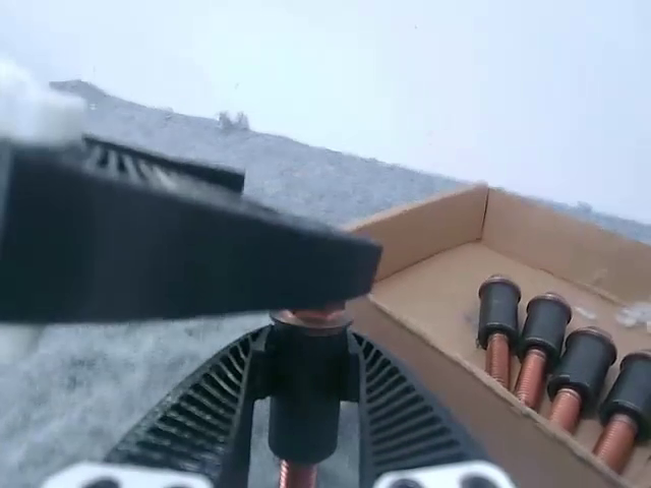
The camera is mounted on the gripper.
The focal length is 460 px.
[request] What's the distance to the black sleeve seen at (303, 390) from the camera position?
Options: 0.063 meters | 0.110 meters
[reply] 0.110 meters
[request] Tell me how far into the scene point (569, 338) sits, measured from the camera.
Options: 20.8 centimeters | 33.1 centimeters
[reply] 20.8 centimeters
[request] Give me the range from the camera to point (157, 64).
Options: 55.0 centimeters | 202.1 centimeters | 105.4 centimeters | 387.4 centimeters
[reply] 55.0 centimeters
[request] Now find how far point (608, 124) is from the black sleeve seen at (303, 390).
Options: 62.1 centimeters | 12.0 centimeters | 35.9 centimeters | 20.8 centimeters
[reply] 35.9 centimeters
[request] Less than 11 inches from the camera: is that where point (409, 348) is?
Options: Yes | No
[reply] Yes
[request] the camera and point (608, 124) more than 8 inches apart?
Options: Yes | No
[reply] Yes
